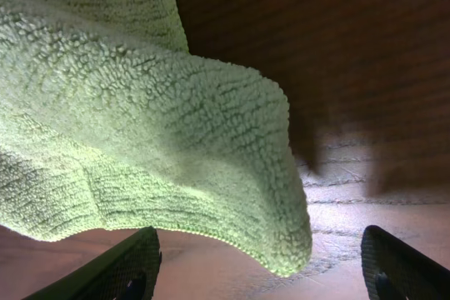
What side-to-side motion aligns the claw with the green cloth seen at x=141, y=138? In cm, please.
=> 3.8 centimeters left
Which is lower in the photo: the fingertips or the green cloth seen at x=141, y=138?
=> the fingertips
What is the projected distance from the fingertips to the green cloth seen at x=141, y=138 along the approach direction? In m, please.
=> 0.009 meters
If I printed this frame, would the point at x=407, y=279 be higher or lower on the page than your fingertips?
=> lower
